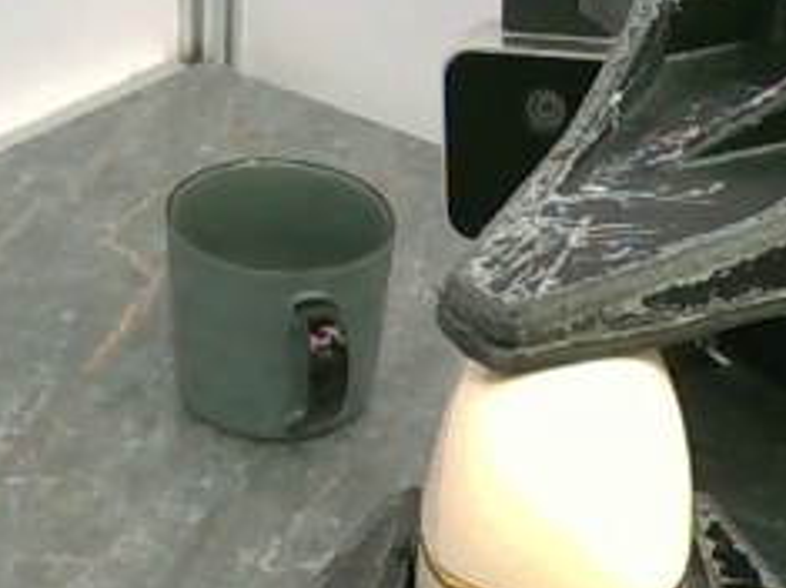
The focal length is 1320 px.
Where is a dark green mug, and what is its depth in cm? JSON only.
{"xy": [282, 299], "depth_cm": 48.8}
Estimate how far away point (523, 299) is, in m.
0.112
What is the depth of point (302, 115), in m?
0.786
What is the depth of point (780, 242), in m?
0.122
